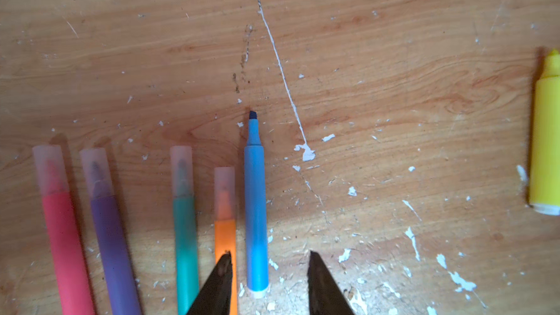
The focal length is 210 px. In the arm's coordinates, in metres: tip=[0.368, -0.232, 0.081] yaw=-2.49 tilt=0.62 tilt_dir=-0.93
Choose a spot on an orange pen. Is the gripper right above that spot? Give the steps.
Orange pen: pixel (224, 173)
Where the gripper would land: (263, 235)
Error right in the image: about -0.029 m
Error up in the image: about 0.041 m
Image right, in the arm's axes = (cos(yaw), sin(yaw)) = (cos(-2.49), sin(-2.49)) = (-0.795, -0.606)
Image up, in the arm's axes = (-sin(yaw), cos(yaw)) = (0.606, -0.795)
Move = error right * image right + error up * image up = -0.029 * (-0.795, -0.606) + 0.041 * (0.606, -0.795) = (0.048, -0.015) m
Goal = tip + move = (0.368, -0.232) + (0.048, -0.015) = (0.416, -0.247) m
Distance to move = sqrt(0.048^2 + (-0.015)^2) = 0.050 m
Lined up (within 0.02 m)? 0.050 >= 0.02, so no
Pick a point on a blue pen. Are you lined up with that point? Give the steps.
Blue pen: pixel (257, 263)
Where the gripper would land: (263, 235)
Error right in the image: about -0.004 m
Error up in the image: about -0.017 m
Image right, in the arm's axes = (cos(yaw), sin(yaw)) = (cos(-2.49), sin(-2.49)) = (-0.795, -0.606)
Image up, in the arm's axes = (-sin(yaw), cos(yaw)) = (0.606, -0.795)
Move = error right * image right + error up * image up = -0.004 * (-0.795, -0.606) + (-0.017) * (0.606, -0.795) = (-0.007, 0.016) m
Goal = tip + move = (0.368, -0.232) + (-0.007, 0.016) = (0.361, -0.216) m
Distance to move = sqrt((-0.007)^2 + 0.016^2) = 0.017 m
Lined up (within 0.02 m)? 0.017 < 0.02, so yes
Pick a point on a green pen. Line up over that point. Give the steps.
Green pen: pixel (180, 152)
Where the gripper would land: (263, 235)
Error right in the image: about -0.062 m
Error up in the image: about 0.056 m
Image right, in the arm's axes = (cos(yaw), sin(yaw)) = (cos(-2.49), sin(-2.49)) = (-0.795, -0.606)
Image up, in the arm's axes = (-sin(yaw), cos(yaw)) = (0.606, -0.795)
Move = error right * image right + error up * image up = -0.062 * (-0.795, -0.606) + 0.056 * (0.606, -0.795) = (0.083, -0.007) m
Goal = tip + move = (0.368, -0.232) + (0.083, -0.007) = (0.451, -0.239) m
Distance to move = sqrt(0.083^2 + (-0.007)^2) = 0.083 m
Lined up before the move (within 0.02 m)? 0.083 >= 0.02, so no
